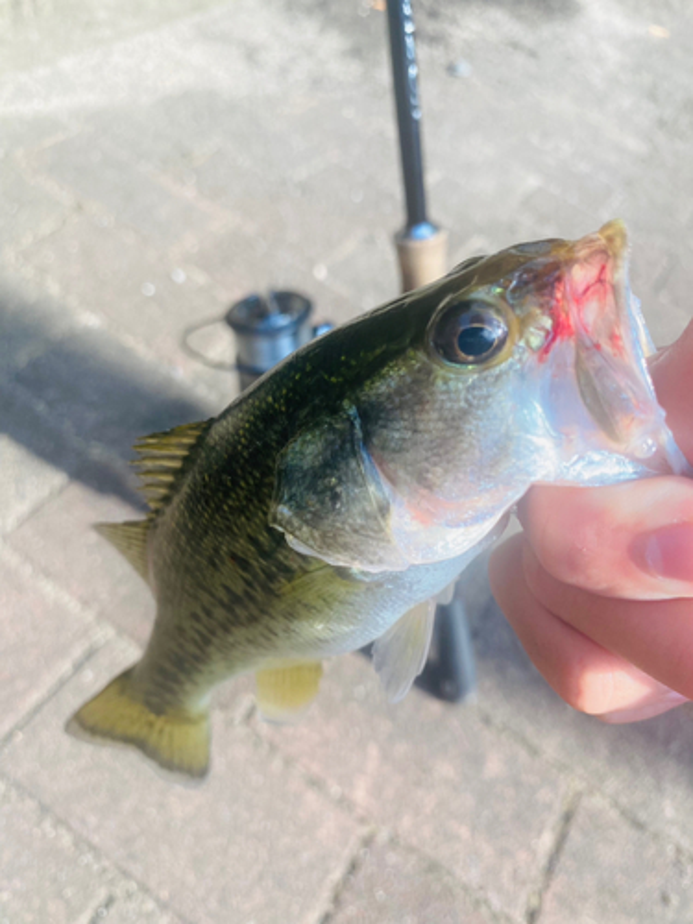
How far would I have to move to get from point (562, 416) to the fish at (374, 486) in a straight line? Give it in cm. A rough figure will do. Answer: It comes to 4 cm.
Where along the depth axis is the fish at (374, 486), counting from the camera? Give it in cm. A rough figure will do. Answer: I'd estimate 20 cm.
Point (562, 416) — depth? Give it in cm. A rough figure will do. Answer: 18 cm or so.
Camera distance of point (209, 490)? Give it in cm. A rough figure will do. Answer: Depth: 22 cm.
